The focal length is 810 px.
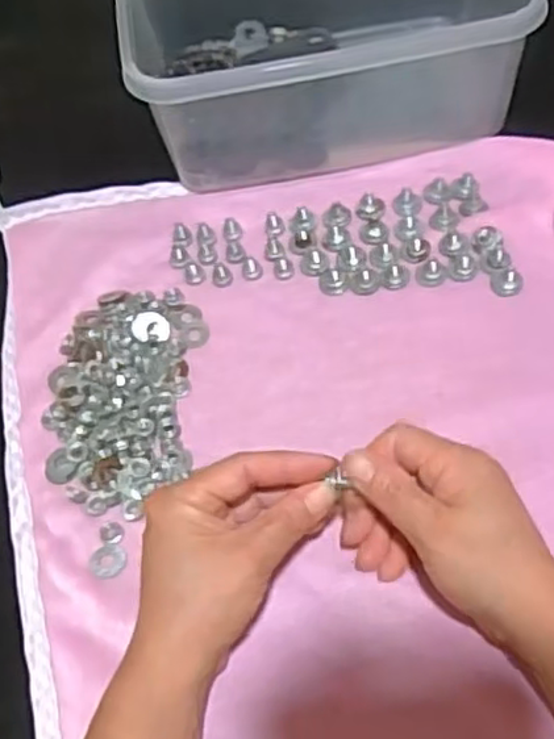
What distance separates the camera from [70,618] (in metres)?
0.393

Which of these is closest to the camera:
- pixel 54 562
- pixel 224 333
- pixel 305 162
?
pixel 54 562

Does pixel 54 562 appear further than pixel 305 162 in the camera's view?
No

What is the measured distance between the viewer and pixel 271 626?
1.240 ft

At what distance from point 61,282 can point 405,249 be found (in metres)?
0.211

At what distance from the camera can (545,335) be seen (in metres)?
0.452

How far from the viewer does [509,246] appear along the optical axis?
0.485 m

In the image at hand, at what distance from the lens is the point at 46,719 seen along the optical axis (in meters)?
0.366

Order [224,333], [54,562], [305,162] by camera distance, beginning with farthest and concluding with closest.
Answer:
[305,162]
[224,333]
[54,562]

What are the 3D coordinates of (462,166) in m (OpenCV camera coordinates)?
(0.115, -0.124, 0.516)

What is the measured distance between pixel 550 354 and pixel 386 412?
0.098 metres

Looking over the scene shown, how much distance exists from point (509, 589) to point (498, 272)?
212 millimetres

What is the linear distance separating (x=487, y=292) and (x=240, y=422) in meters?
0.162

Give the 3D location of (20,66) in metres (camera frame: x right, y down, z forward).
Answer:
(-0.194, -0.227, 0.658)

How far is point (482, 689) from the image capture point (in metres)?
0.347

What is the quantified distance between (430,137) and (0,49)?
1.141 feet

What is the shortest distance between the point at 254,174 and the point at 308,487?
0.252m

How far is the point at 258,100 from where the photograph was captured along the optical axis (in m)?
0.573

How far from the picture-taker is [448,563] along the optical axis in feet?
1.091

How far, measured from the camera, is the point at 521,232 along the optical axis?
0.488 metres

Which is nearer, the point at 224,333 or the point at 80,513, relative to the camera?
the point at 80,513

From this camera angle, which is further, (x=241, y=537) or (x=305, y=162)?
(x=305, y=162)

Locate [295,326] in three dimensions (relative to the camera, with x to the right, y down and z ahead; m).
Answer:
(0.011, -0.024, 0.479)
